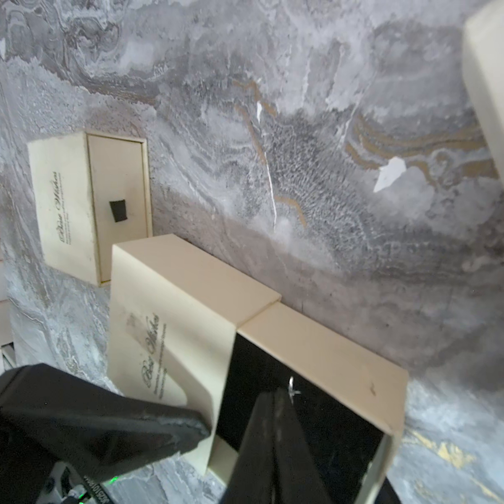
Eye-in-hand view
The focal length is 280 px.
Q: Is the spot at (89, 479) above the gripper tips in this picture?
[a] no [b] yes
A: a
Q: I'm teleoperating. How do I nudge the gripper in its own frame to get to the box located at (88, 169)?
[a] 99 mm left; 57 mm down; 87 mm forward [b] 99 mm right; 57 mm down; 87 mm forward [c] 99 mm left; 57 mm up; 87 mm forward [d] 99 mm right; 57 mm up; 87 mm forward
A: c
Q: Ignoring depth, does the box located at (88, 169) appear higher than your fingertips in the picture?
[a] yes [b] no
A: a
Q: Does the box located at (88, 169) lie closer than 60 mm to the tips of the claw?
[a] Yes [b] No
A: b
